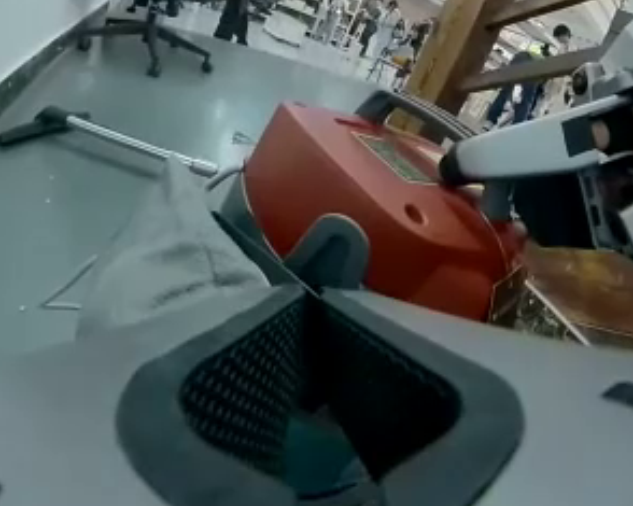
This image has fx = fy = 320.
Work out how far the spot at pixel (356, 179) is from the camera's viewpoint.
0.151 m
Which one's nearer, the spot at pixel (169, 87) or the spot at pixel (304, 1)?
the spot at pixel (169, 87)
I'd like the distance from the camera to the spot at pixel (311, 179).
0.167 m
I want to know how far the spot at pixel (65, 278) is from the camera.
0.473 m
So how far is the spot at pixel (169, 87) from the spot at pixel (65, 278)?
0.994 m
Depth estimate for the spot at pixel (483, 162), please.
0.169 m
